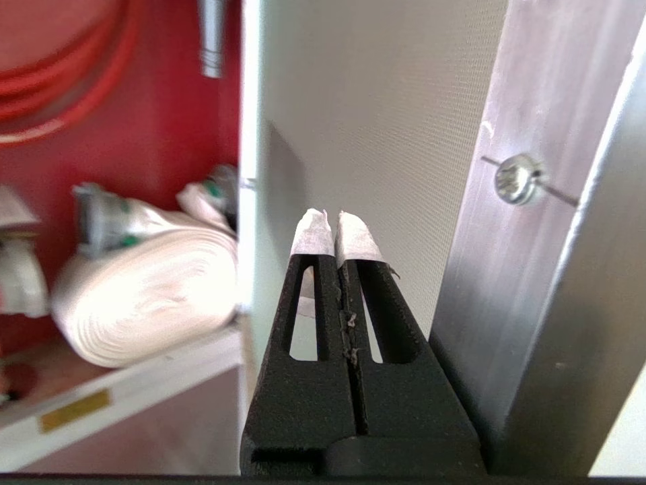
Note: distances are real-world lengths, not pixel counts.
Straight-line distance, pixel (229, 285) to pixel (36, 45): 43.7 cm.
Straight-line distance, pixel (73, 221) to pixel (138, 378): 26.0 cm.
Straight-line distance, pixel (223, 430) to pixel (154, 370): 25.1 cm.
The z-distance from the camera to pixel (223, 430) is 83.6 cm.
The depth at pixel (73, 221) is 64.7 cm.
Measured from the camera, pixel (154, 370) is 66.2 cm away.
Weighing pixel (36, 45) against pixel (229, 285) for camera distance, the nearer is pixel (36, 45).
